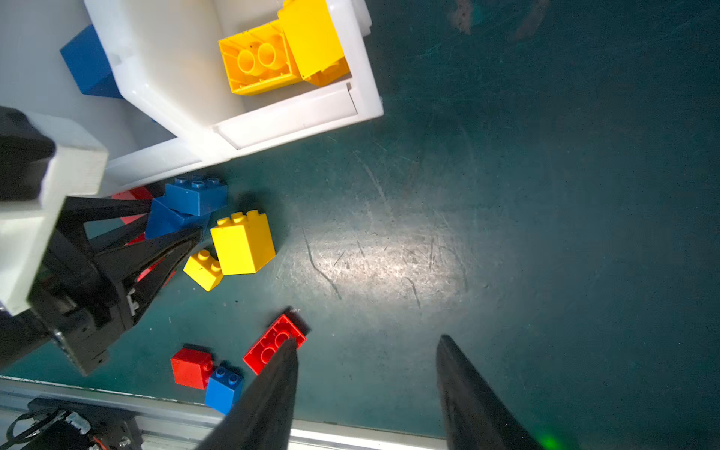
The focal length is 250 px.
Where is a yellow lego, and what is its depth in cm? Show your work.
Location: (241, 233)
Endpoints: (236, 213), (250, 273)
Size in the image = √((250 − 236)² + (273 − 213)²) = 62 px
True size ≈ 4.7 cm
Distance from the camera = focal length × true size ÷ size in the image = 250 × 4.7 ÷ 62 = 19.0 cm
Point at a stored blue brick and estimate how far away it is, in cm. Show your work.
Location: (196, 195)
Endpoints: (195, 215), (197, 177)
Size in the image = √((197 − 195)² + (215 − 177)²) = 38 px
True size ≈ 3.0 cm
Distance from the camera = focal length × true size ÷ size in the image = 250 × 3.0 ÷ 38 = 19.7 cm
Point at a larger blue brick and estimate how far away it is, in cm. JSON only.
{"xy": [83, 53], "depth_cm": 18.5}
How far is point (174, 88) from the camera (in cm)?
14.3
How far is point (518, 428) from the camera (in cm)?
5.6
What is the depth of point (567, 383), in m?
0.205
